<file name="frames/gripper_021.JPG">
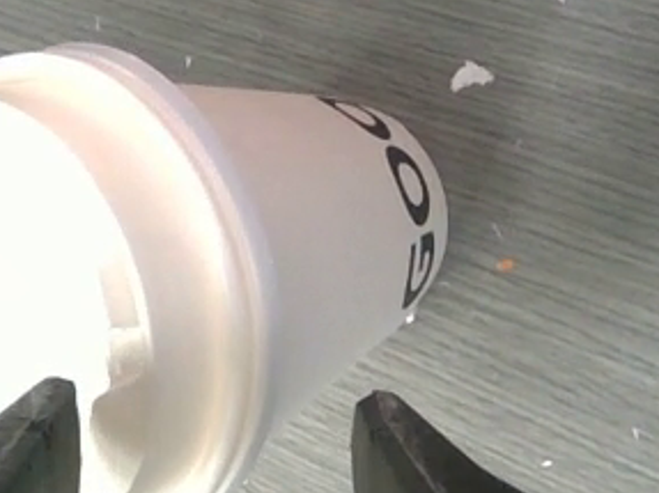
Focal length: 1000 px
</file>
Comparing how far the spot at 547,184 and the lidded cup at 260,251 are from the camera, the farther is the spot at 547,184.
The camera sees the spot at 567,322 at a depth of 24.2cm.
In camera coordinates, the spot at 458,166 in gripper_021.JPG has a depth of 24.8cm.
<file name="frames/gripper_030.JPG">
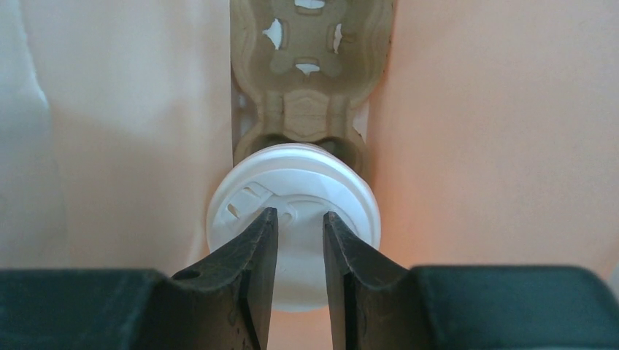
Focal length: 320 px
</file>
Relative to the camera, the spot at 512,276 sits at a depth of 3.4cm.
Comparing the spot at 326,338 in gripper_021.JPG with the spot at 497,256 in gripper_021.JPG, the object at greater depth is the spot at 497,256 in gripper_021.JPG.
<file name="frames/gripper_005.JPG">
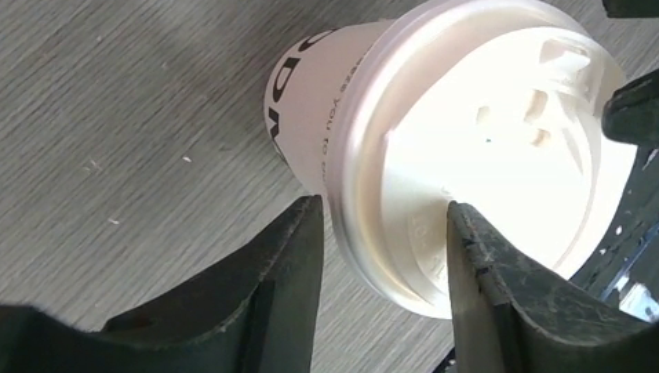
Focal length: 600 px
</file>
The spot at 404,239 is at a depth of 14.0cm.
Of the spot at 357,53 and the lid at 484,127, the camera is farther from the spot at 357,53.
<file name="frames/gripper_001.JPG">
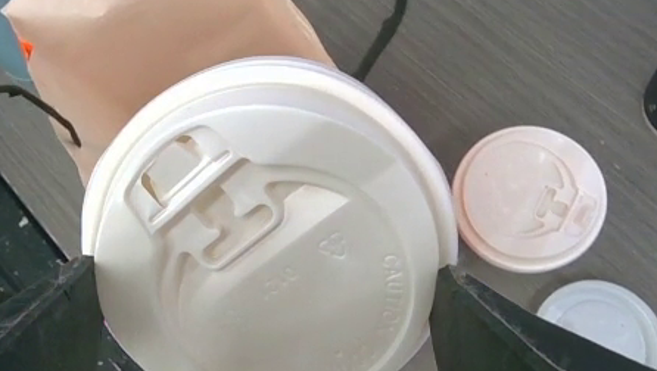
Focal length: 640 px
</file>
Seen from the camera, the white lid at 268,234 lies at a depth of 13.9cm.
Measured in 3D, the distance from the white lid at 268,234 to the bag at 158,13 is 18.3cm.
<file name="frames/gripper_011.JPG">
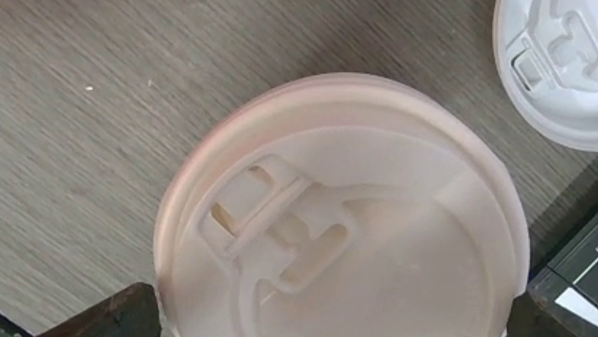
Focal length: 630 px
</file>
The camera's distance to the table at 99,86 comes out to 25.0cm.
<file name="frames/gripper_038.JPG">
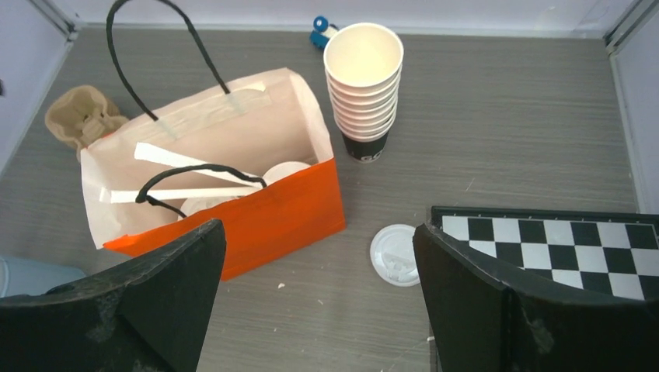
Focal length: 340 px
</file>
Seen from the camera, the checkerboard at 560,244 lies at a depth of 47.0cm.
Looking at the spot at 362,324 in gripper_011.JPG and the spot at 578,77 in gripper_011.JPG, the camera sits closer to the spot at 362,324 in gripper_011.JPG.
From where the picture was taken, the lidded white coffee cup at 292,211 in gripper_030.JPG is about 15.3cm away.
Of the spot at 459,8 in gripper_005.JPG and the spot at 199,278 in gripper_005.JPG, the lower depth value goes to the spot at 199,278 in gripper_005.JPG.
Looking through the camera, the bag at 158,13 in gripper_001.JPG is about 28.6cm away.
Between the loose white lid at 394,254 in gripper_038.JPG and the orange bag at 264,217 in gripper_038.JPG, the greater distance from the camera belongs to the loose white lid.
